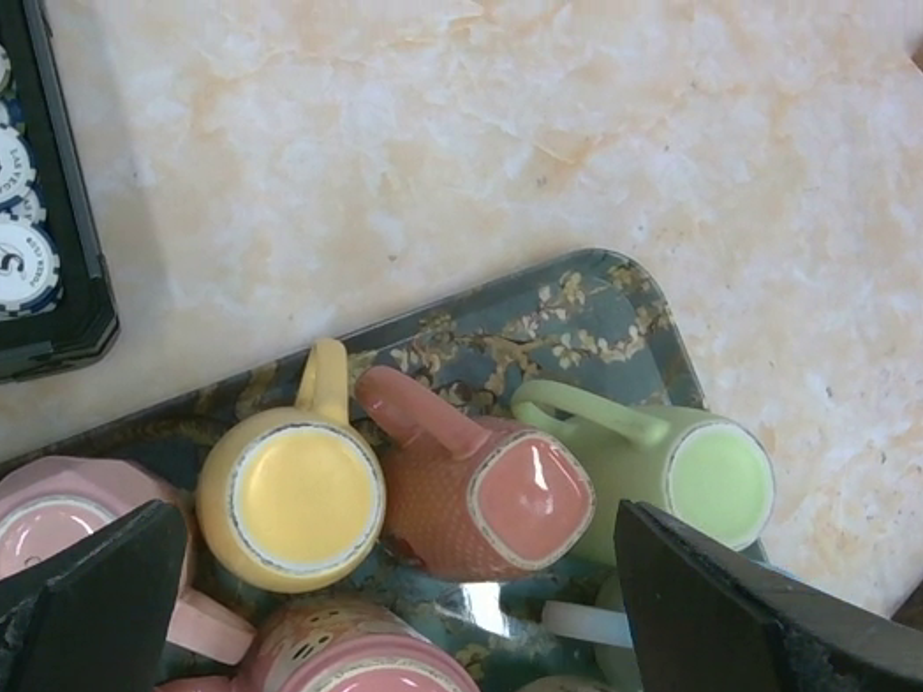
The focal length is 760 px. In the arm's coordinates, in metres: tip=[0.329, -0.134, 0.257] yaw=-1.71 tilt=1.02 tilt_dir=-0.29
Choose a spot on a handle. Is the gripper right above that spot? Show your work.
Handle: at (407, 409)
Going straight down, the gripper lands at: (305, 523)
Error right in the picture: about 0.047 m
Error up in the picture: about 0.049 m
Picture right, in the arm's axes = (cos(yaw), sin(yaw)) = (cos(-1.71), sin(-1.71)) = (-0.139, -0.990)
Picture up, in the arm's axes = (-sin(yaw), cos(yaw)) = (0.990, -0.139)
Move = error right * picture right + error up * picture up = 0.047 * (-0.139, -0.990) + 0.049 * (0.990, -0.139) = (0.042, -0.053) m
New position = tip + move = (0.329, -0.134) + (0.042, -0.053) = (0.371, -0.187) m
Distance to move = sqrt(0.042^2 + (-0.053)^2) = 0.068 m
Lined up (within 0.02 m)? 0.068 >= 0.02, so no
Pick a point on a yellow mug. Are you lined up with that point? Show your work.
Yellow mug: at (293, 476)
Going straight down, the gripper lands at: (305, 523)
Error right in the picture: about -0.005 m
Error up in the picture: about 0.017 m
Picture right, in the arm's axes = (cos(yaw), sin(yaw)) = (cos(-1.71), sin(-1.71)) = (-0.139, -0.990)
Picture up, in the arm's axes = (-sin(yaw), cos(yaw)) = (0.990, -0.139)
Move = error right * picture right + error up * picture up = -0.005 * (-0.139, -0.990) + 0.017 * (0.990, -0.139) = (0.018, 0.003) m
New position = tip + move = (0.329, -0.134) + (0.018, 0.003) = (0.347, -0.131) m
Distance to move = sqrt(0.018^2 + 0.003^2) = 0.018 m
Lined up (within 0.02 m)? 0.018 < 0.02, so yes
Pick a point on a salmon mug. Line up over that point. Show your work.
Salmon mug: at (64, 493)
Going straight down, the gripper lands at: (305, 523)
Error right in the picture: about -0.080 m
Error up in the picture: about 0.009 m
Picture right, in the arm's axes = (cos(yaw), sin(yaw)) = (cos(-1.71), sin(-1.71)) = (-0.139, -0.990)
Picture up, in the arm's axes = (-sin(yaw), cos(yaw)) = (0.990, -0.139)
Move = error right * picture right + error up * picture up = -0.080 * (-0.139, -0.990) + 0.009 * (0.990, -0.139) = (0.020, 0.078) m
New position = tip + move = (0.329, -0.134) + (0.020, 0.078) = (0.349, -0.056) m
Distance to move = sqrt(0.020^2 + 0.078^2) = 0.081 m
Lined up to begin with (within 0.02 m)? 0.081 >= 0.02, so no
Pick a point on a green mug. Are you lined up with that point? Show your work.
Green mug: at (666, 456)
Going straight down, the gripper lands at: (305, 523)
Error right in the picture: about 0.149 m
Error up in the picture: about 0.029 m
Picture right, in the arm's axes = (cos(yaw), sin(yaw)) = (cos(-1.71), sin(-1.71)) = (-0.139, -0.990)
Picture up, in the arm's axes = (-sin(yaw), cos(yaw)) = (0.990, -0.139)
Move = error right * picture right + error up * picture up = 0.149 * (-0.139, -0.990) + 0.029 * (0.990, -0.139) = (0.008, -0.152) m
New position = tip + move = (0.329, -0.134) + (0.008, -0.152) = (0.337, -0.286) m
Distance to move = sqrt(0.008^2 + (-0.152)^2) = 0.152 m
Lined up (within 0.02 m)? 0.152 >= 0.02, so no
